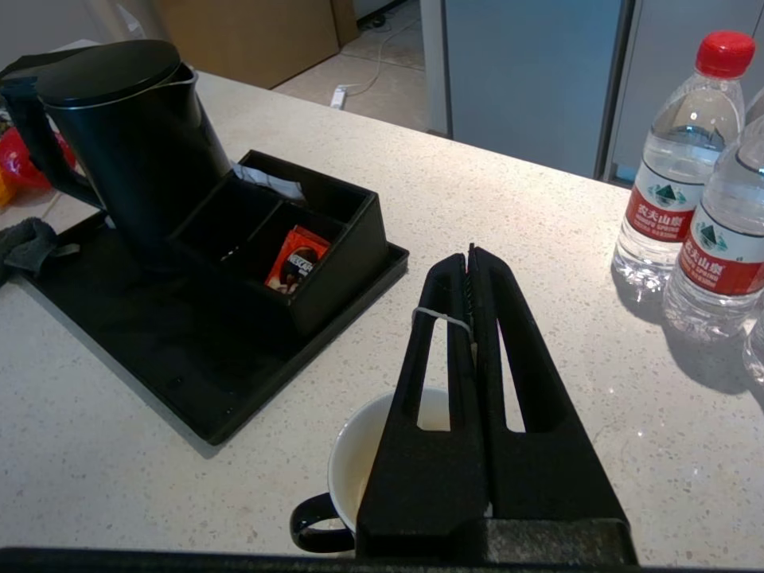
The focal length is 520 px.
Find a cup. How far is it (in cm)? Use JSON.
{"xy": [351, 460], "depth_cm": 28.3}
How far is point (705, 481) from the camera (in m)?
0.335
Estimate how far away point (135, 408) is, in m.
0.419
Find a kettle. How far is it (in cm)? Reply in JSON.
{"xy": [114, 94], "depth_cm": 40.3}
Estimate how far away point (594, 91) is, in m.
1.432
